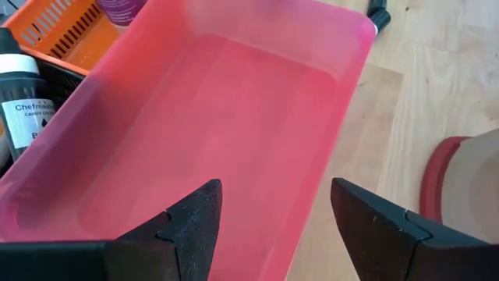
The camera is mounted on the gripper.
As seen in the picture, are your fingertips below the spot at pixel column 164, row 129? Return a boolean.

true

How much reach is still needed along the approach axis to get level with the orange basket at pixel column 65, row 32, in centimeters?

18.9 cm

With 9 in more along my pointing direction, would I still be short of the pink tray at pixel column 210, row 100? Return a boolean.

false

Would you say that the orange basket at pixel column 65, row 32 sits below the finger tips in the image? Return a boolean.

false

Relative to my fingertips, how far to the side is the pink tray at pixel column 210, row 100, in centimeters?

left 5.1 cm

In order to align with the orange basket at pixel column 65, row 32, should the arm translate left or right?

left

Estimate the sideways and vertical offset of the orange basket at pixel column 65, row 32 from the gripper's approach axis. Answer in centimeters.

left 20.7 cm; up 7.5 cm

